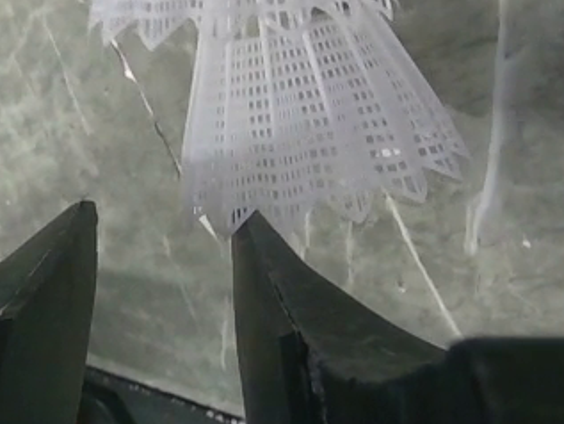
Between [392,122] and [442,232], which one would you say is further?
[442,232]

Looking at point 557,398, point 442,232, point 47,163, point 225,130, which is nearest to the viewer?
point 557,398

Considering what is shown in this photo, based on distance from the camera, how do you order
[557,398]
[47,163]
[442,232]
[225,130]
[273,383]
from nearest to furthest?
[557,398] → [273,383] → [225,130] → [442,232] → [47,163]

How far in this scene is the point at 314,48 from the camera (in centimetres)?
14.7

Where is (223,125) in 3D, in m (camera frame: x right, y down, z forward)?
(-0.013, -0.018, 0.148)

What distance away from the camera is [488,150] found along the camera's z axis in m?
0.166

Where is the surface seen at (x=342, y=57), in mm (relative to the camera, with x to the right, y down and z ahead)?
(13, -33, 148)

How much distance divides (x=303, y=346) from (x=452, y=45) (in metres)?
0.098

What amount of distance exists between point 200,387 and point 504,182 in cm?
21.2

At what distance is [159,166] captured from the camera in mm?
247

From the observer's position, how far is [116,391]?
1.333ft

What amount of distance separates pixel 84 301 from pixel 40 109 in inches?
6.43

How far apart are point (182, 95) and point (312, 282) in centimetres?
12.8

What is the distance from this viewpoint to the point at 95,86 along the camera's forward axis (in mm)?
240

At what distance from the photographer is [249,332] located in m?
0.113

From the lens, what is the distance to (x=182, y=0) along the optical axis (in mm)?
144

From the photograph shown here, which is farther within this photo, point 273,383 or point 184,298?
point 184,298

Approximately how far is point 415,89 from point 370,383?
12.2 cm

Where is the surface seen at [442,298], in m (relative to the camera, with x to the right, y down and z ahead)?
(0.044, 0.023, 0.205)

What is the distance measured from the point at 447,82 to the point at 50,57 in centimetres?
15.0

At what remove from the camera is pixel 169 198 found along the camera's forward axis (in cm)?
25.5

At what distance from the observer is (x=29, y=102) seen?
0.902 feet

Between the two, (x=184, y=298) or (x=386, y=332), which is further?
(x=184, y=298)
